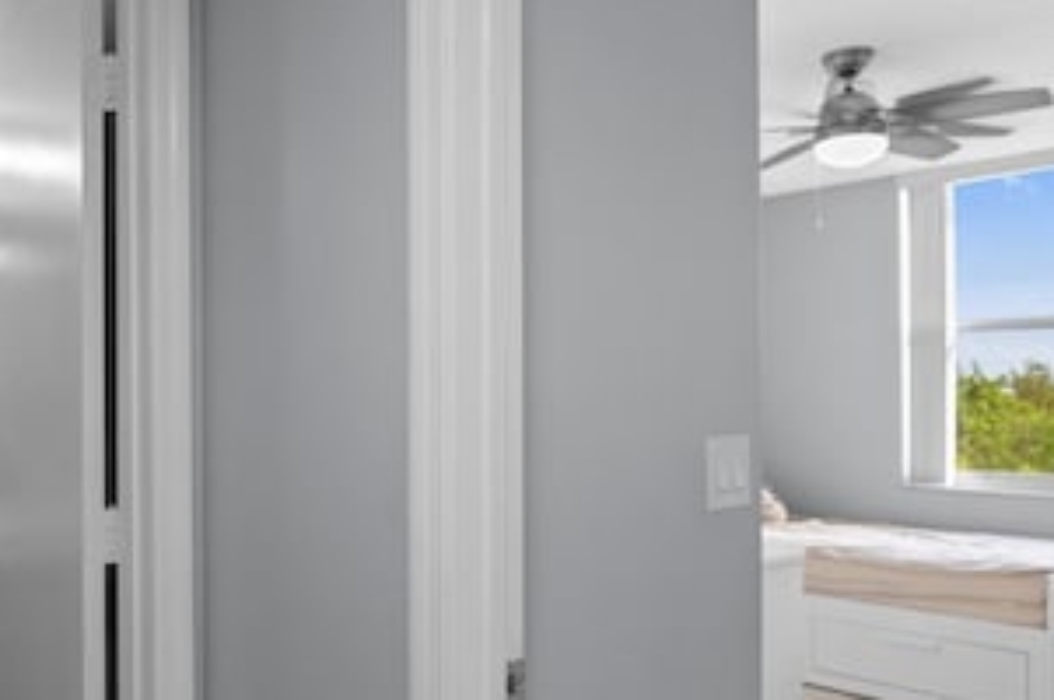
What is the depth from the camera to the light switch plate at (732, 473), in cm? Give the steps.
Edges: (729, 434), (730, 509)
Actual span parallel to the image plane ≈ 12.8 cm
Span in pixels = √((730 − 729)² + (509 − 434)²) = 75 px
Focal length ≈ 1060 px
Distance = focal length × actual span / span in pixels = 1060 × 12.8 / 75 = 180.9 cm
